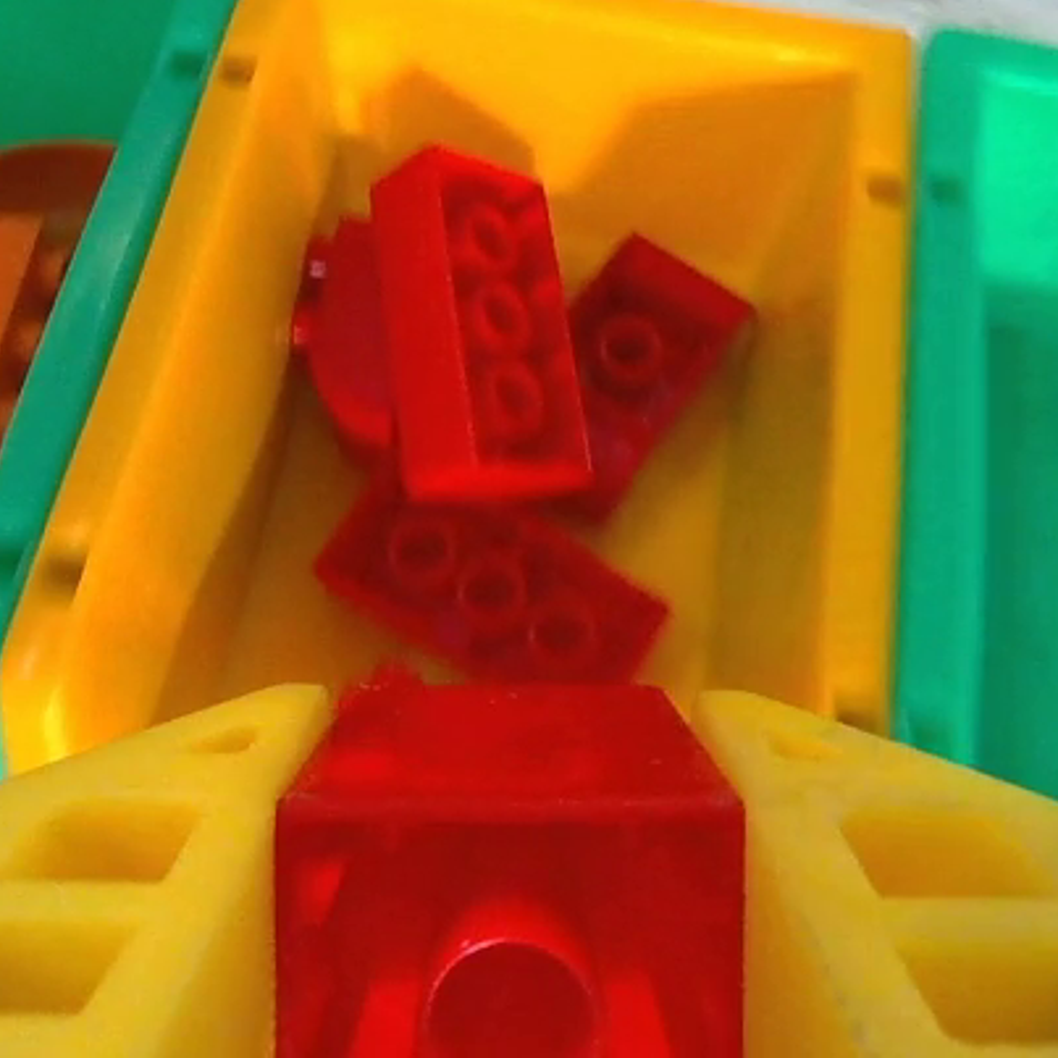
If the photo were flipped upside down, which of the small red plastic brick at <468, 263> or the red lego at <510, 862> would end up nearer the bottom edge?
The small red plastic brick.
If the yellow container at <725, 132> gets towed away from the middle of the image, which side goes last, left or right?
Left.
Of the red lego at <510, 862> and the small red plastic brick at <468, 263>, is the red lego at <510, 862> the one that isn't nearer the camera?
No.
